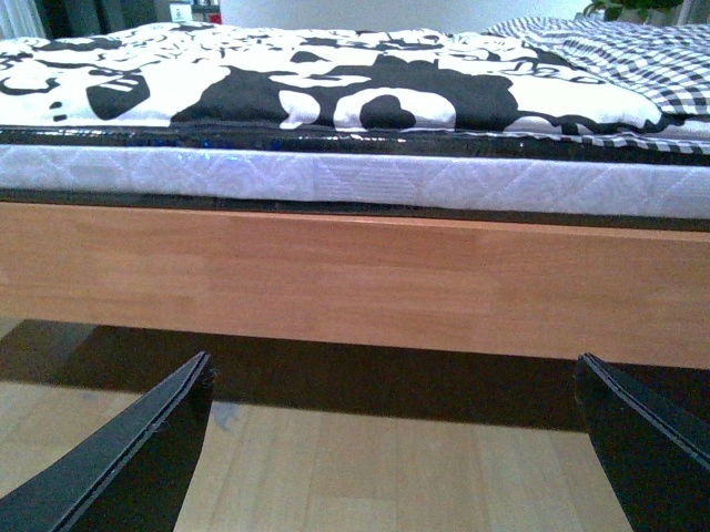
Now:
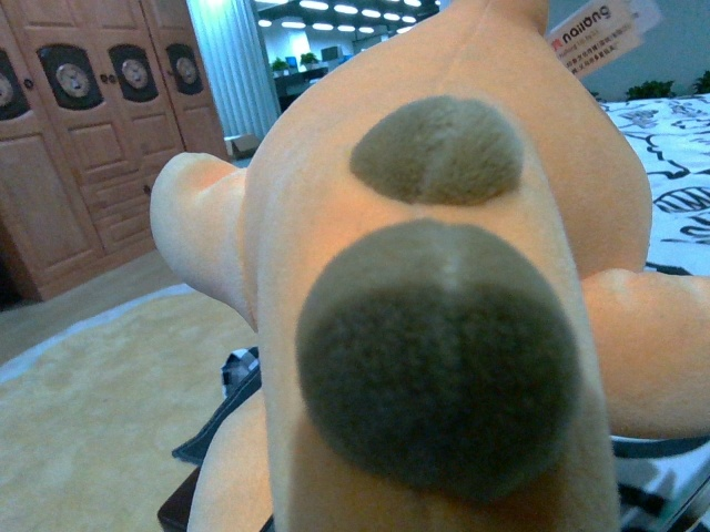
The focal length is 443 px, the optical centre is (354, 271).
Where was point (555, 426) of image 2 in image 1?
moved
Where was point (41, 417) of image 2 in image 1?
out of view
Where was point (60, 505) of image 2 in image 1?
out of view
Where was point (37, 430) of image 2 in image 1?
out of view
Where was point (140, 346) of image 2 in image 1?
out of view
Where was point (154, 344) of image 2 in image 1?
out of view
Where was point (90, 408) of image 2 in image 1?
out of view
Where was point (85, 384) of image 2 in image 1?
out of view
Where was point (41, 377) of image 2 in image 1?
out of view
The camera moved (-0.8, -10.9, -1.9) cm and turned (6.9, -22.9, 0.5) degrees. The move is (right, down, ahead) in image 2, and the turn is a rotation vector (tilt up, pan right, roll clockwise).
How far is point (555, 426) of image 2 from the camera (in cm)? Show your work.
Match in image 1: it moved, so can't triangulate
Estimated depth ≈ 8.8 cm
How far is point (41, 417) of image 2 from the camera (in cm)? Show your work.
Match in image 1: out of view, so can't triangulate
Estimated depth ≈ 127.7 cm
